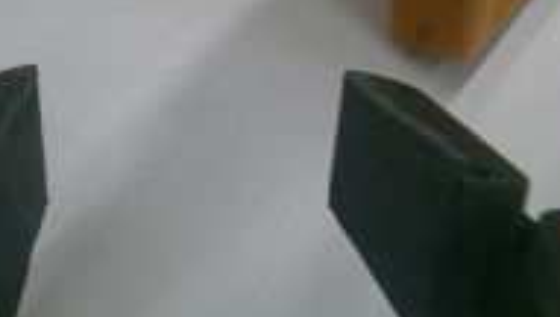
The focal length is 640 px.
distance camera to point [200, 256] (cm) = 13.7
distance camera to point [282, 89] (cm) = 16.3
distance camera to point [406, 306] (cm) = 8.6
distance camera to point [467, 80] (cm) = 18.0
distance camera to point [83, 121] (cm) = 14.3
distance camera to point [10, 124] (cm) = 8.2
